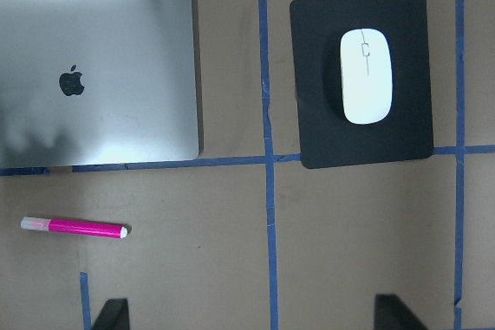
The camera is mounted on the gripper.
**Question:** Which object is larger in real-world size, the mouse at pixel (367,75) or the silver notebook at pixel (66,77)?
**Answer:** The silver notebook

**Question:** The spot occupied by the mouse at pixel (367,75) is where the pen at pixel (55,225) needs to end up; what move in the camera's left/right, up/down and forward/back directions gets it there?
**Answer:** Right: 37.5 cm, up: 17.9 cm and back: 3.3 cm

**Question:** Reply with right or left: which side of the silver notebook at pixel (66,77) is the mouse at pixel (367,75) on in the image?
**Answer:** Right

